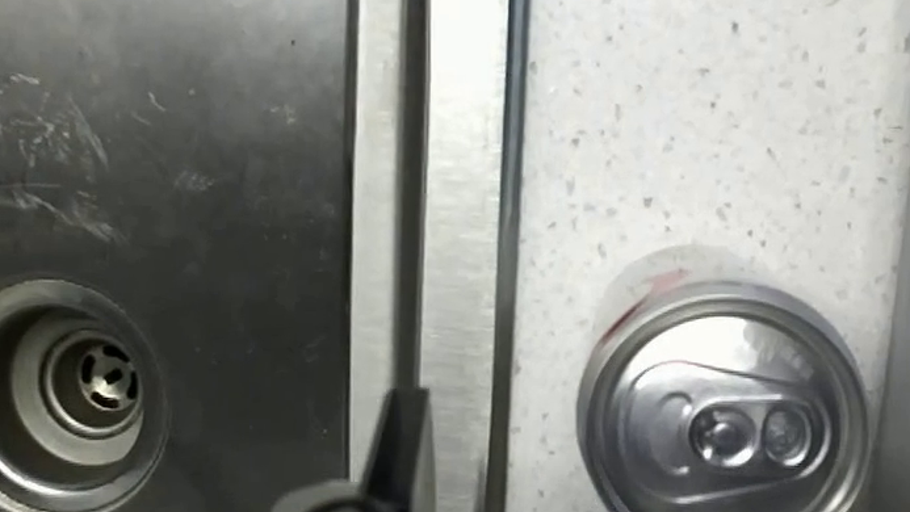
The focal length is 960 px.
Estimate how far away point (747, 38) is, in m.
0.270
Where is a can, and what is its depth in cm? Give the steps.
Position in the image: (720, 391)
Endpoints: (583, 378), (870, 449)
Span in pixels = √((870 - 583)² + (449 - 378)²) = 296 px
Actual span ≈ 5.6 cm
Distance from the camera = focal length · actual span / span in pixels = 960 · 5.6 / 296 = 18.2 cm
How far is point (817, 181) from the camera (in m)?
0.273
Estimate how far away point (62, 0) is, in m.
0.421
